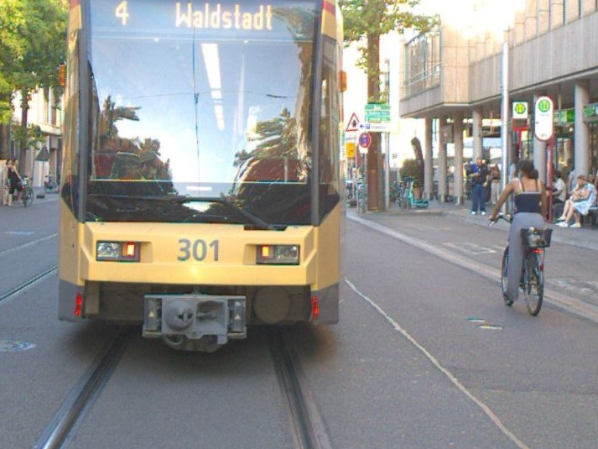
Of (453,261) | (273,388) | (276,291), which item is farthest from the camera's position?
(453,261)

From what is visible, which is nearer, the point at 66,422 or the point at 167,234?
the point at 66,422

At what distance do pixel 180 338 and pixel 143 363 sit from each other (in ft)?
3.92

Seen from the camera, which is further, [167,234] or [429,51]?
[429,51]

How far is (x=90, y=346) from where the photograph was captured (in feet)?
39.1

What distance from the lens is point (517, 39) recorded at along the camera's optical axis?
4428cm

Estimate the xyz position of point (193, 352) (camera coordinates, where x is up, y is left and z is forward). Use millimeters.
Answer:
(-928, 800, 10303)

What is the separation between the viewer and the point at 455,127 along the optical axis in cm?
5772

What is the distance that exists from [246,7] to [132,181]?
234 cm

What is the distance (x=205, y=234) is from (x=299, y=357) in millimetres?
1722

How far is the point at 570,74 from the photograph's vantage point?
37208 millimetres

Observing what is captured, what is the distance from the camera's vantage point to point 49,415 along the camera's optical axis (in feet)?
28.1

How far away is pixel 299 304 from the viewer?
1117cm

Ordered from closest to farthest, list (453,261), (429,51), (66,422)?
1. (66,422)
2. (453,261)
3. (429,51)

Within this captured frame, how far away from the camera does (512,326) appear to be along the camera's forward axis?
46.6 feet

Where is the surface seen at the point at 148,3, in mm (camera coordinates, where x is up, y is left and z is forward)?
(1654, 1184, 10588)

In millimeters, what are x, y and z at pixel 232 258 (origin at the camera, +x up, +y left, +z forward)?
(-233, 488, 9942)

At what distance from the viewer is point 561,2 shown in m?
39.2

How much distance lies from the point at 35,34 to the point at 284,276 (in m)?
40.7

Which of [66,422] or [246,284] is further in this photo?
[246,284]

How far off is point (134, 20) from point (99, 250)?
1805mm

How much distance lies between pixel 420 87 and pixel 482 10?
1127 centimetres

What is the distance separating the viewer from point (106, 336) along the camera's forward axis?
495 inches
